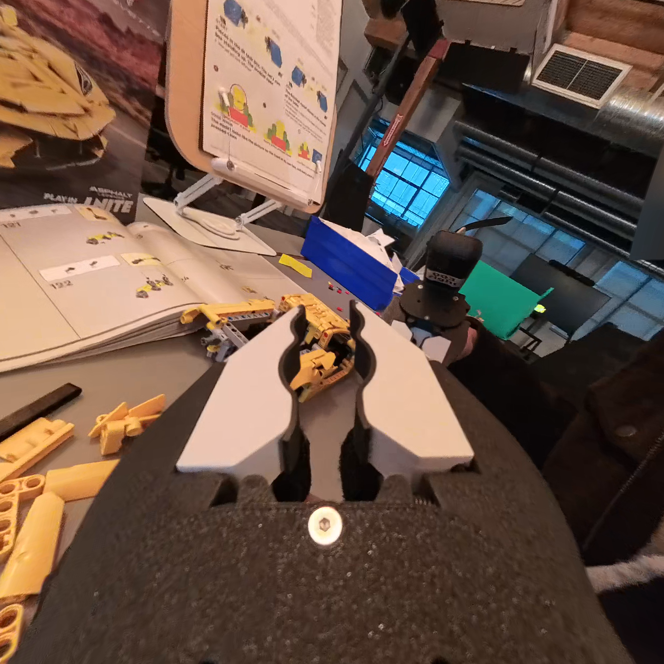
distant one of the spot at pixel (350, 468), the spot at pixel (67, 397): the spot at pixel (350, 468)
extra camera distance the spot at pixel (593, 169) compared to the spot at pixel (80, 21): 3590 mm
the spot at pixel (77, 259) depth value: 246 mm
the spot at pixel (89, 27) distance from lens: 262 mm
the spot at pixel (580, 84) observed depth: 2541 mm
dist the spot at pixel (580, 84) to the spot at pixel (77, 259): 4034 mm
